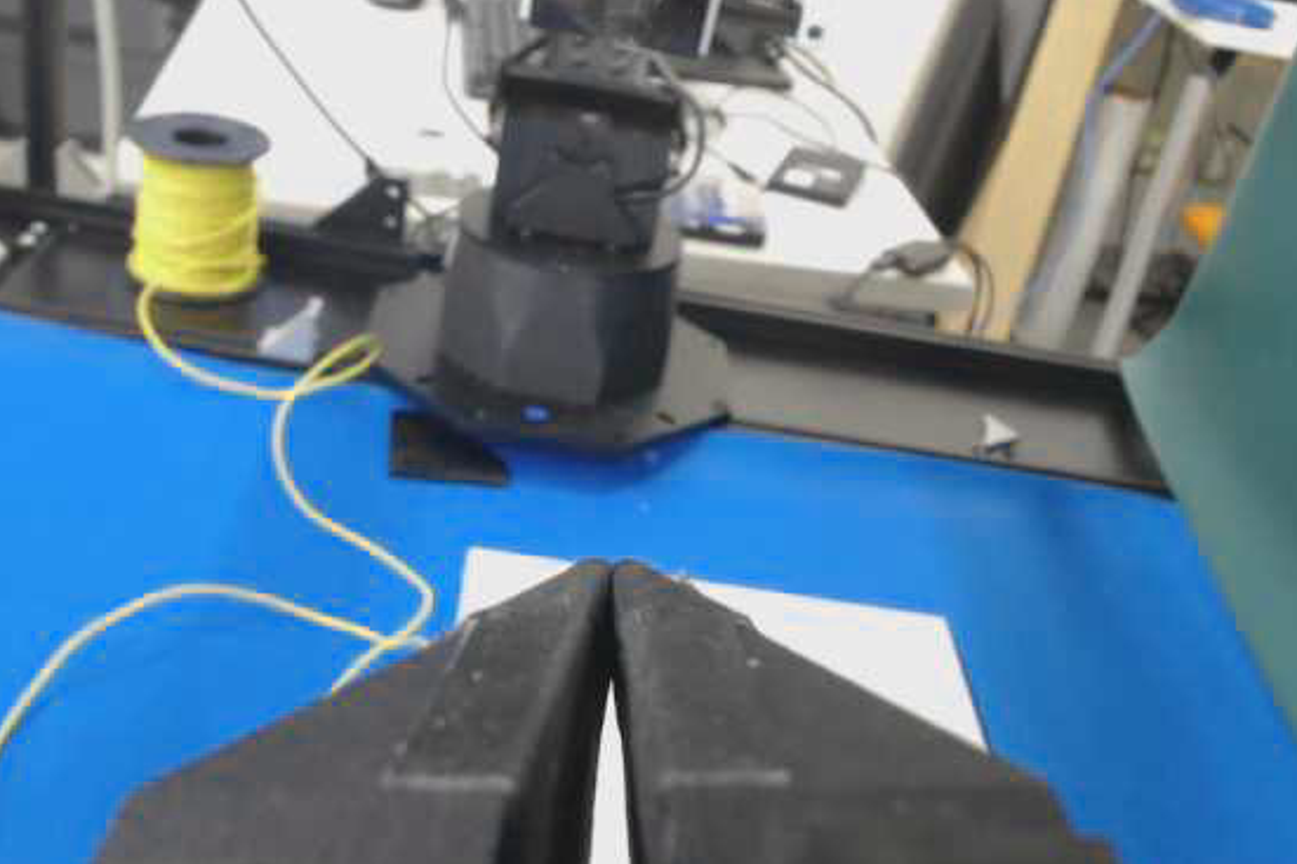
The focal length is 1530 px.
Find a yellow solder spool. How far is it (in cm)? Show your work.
Pixel: (198, 201)
Opposite edges: (195, 302), (199, 114)
Apparent size = √((199 − 195)² + (302 − 114)²) = 188 px
True size ≈ 10.4 cm
Distance from the camera = focal length × true size ÷ apparent size = 1530 × 10.4 ÷ 188 = 84.6 cm
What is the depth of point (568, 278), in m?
0.680
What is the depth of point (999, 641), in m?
0.659
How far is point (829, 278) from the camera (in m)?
1.076
